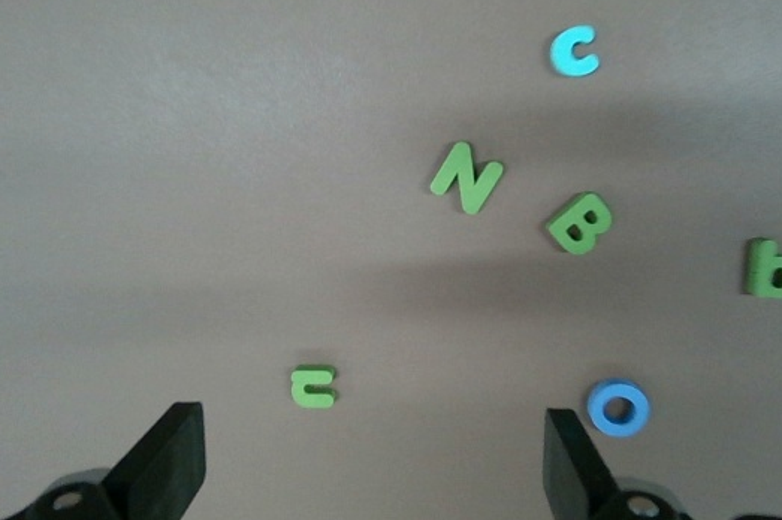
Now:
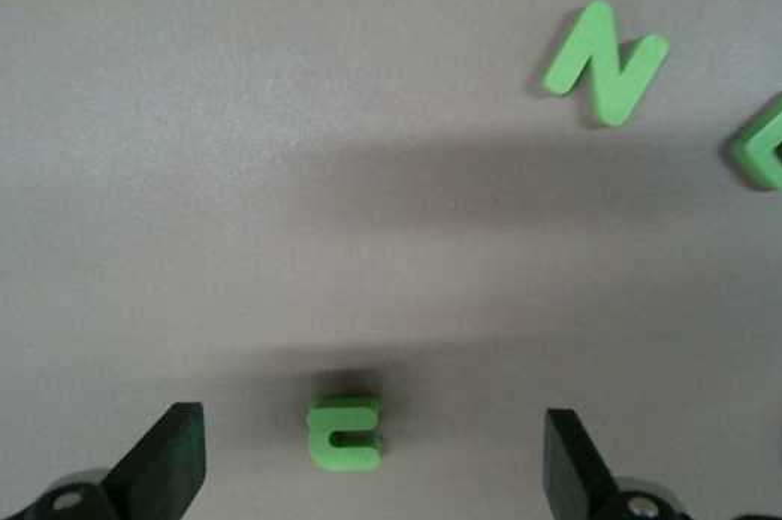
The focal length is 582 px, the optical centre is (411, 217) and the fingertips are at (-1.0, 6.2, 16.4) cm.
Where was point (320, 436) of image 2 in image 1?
[298, 386]
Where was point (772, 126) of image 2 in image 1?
[566, 216]
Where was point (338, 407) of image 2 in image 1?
[309, 370]
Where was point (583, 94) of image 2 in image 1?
[454, 194]
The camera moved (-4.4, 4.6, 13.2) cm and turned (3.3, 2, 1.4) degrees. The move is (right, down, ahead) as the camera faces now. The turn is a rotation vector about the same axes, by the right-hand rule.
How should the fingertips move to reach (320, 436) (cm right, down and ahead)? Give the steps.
In image 1: (298, 386)
Lens distortion: small
Corrected for the turn = (298, 386) rotated by (-3.3, -2, -1.4) degrees = (279, 427)
Shift in x = 279 - 320 = -41 px
Pixels from centre = 279 - 411 = -132 px
Depth = (focal length × move right - pixels from centre × move ahead) / shift = (582 × (-4.4) - (-132) × 13.2) / (-41) = (-2560.8 - (-1742.4)) / (-41) = -818.4 / (-41) = 20.0 cm
Right of the camera = (x - centre x) × depth / focal length = (320 - 411) × 20.0 / 582 = -3.1 cm
Down from the camera = (y - centre y) × depth / focal length = (436 - 217) × 20.0 / 582 = 7.5 cm
Offset = (right, down, depth) - fingertips = (-3.1, 7.5, 20.0) - (-1.0, 6.2, 16.4) = (-2.1, 1.3, 3.6) cm
Would the fingertips close on that exact spot? no
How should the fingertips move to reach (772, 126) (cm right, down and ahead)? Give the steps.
In image 1: (566, 216)
Lens distortion: small
Corrected for the turn = (566, 216) rotated by (-3.3, -2, -1.4) degrees = (545, 246)
Shift in x = 545 - 772 = -227 px
Pixels from centre = 545 - 411 = 134 px
Depth = (focal length × move right - pixels from centre × move ahead) / shift = (582 × (-4.4) - 134 × 13.2) / (-227) = (-2560.8 - 1768.8) / (-227) = -4329.6 / (-227) = 19.1 cm
Right of the camera ≈ 12.0 cm
Down from the camera ≈ -3.0 cm
Offset = (right, down, depth) - fingertips = (12.0, -3.0, 19.1) - (-1.0, 6.2, 16.4) = (13.0, -9.2, 2.7) cm
Would the fingertips close on that exact spot? no
